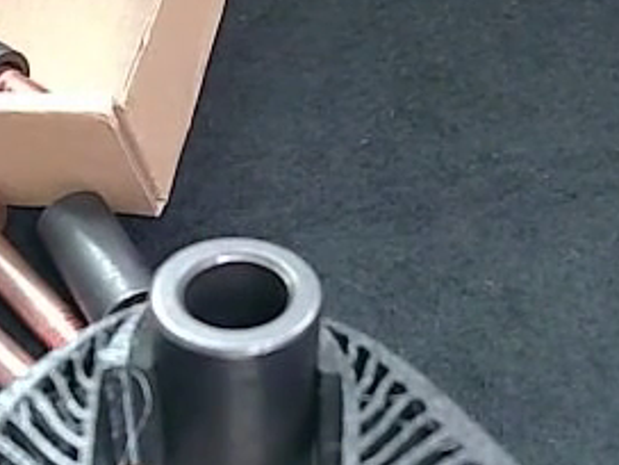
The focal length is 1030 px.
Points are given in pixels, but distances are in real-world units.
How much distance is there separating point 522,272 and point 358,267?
0.036 meters

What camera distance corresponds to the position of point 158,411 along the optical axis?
0.397 feet

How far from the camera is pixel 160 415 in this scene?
121 millimetres

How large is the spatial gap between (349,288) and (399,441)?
0.128 metres

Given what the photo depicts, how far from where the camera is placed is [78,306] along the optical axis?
0.235 m

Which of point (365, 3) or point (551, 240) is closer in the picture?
point (551, 240)

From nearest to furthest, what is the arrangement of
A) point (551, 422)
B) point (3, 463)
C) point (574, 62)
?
point (3, 463) → point (551, 422) → point (574, 62)

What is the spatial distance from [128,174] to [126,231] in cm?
1.3

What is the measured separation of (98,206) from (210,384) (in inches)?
5.21

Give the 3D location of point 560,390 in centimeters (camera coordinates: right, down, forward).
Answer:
(5.0, 3.2, 21.4)

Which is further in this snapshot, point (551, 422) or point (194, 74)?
point (194, 74)

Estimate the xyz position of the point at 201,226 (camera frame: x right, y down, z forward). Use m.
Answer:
(-0.026, -0.001, 0.247)

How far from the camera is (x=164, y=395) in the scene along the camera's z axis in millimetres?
118

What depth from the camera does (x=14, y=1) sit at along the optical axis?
0.960 feet

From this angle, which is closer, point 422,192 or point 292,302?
point 292,302

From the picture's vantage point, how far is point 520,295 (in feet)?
0.743

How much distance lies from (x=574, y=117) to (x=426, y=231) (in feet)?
0.155

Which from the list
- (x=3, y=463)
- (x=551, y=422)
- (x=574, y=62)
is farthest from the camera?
(x=574, y=62)

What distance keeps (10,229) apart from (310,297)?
0.153m

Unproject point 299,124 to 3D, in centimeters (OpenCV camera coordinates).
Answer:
(-0.3, -2.7, 26.1)

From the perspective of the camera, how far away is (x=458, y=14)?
10.76 inches

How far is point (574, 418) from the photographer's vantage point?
211mm

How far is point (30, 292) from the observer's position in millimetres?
228
